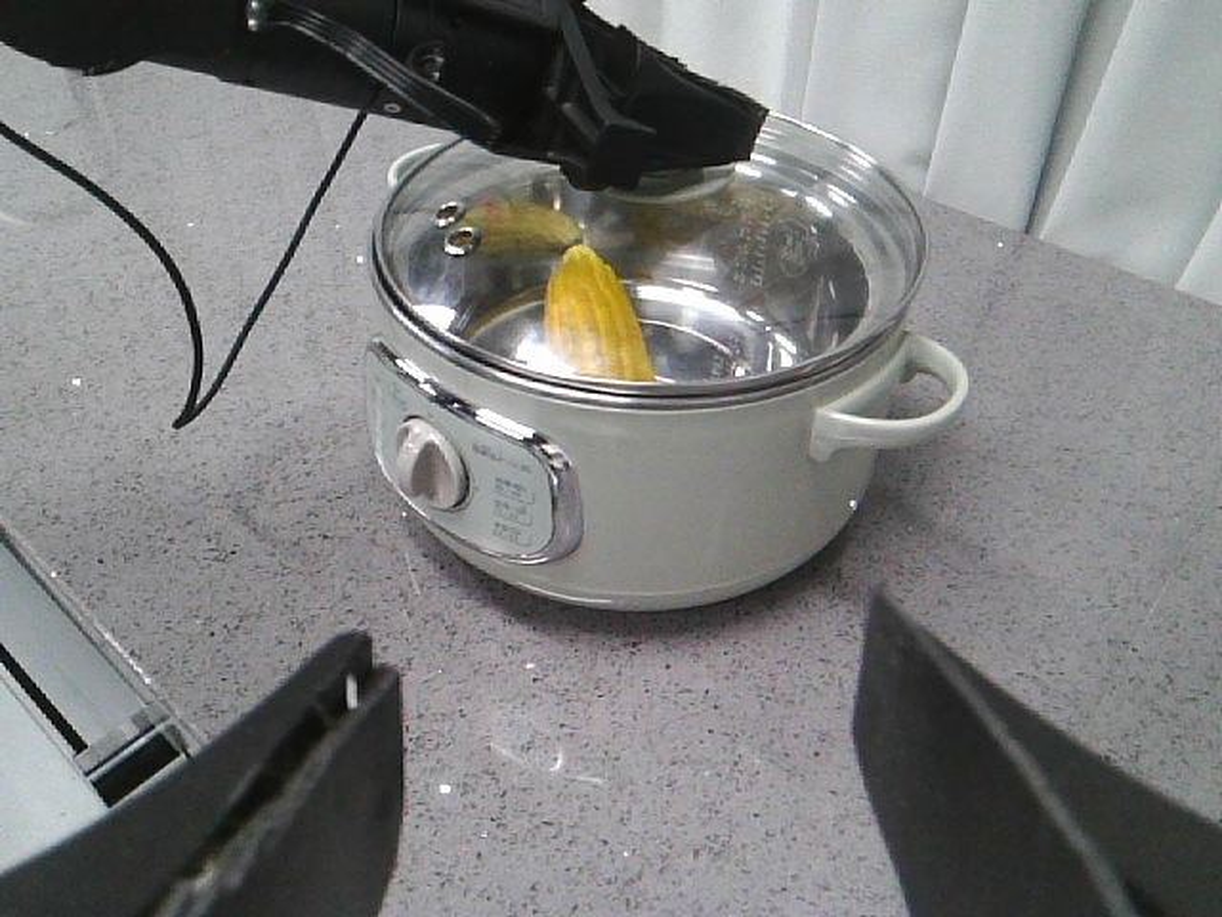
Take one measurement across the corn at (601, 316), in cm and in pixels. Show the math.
Physical size ≈ 4.5 cm
Edges: (547, 335), (632, 306)
Size in the image = sqrt((632 - 547)^2 + (335 - 306)^2) = 90 px
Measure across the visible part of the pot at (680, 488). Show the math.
Physical size ≈ 23.9 cm
Edges: (366, 391), (937, 345)
Size in the image = sqrt((937 - 366)^2 + (391 - 345)^2) = 573 px
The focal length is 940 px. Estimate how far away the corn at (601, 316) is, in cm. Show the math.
Distance = focal length * physical size / size in the image = 940 * 4.5 / 90 = 47.0 cm
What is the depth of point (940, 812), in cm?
9.1
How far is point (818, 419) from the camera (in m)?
0.355
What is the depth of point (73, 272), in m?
0.630
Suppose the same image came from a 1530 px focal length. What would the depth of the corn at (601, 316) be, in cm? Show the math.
Distance = focal length * physical size / size in the image = 1530 * 4.5 / 90 = 76.5 cm
